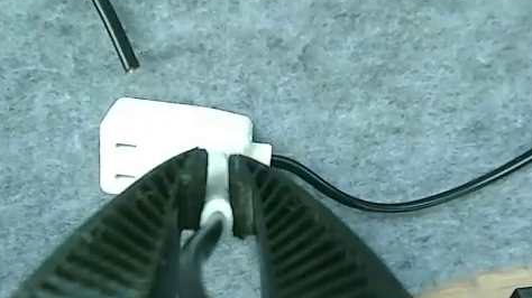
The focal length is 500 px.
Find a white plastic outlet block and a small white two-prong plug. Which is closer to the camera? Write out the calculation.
White plastic outlet block: pixel (165, 134), depth ≈ 16.5 cm
Small white two-prong plug: pixel (211, 212), depth ≈ 11.7 cm
Comparison: 11.7 < 16.5
Closer to the camera: small white two-prong plug
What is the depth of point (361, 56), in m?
0.166
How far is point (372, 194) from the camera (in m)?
0.185
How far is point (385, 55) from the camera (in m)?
0.166
